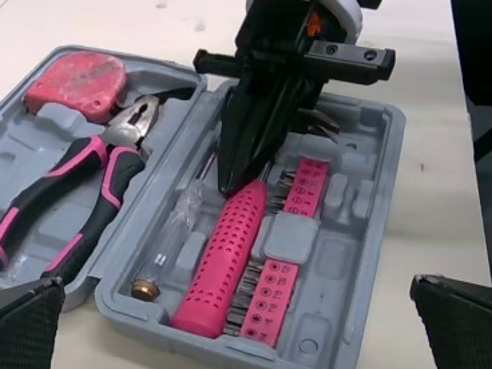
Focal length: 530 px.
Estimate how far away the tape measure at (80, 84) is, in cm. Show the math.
Real size ≈ 6.0 cm
Edge pixels: (38, 77), (123, 92)
Size in the image = sqrt((123 - 38)^2 + (92 - 77)^2) = 86 px
Depth = focal length * real size / size in the image = 530 * 6.0 / 86 = 37.0 cm
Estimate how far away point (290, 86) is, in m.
0.277
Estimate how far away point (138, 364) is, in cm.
24.0
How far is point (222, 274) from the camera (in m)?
0.247
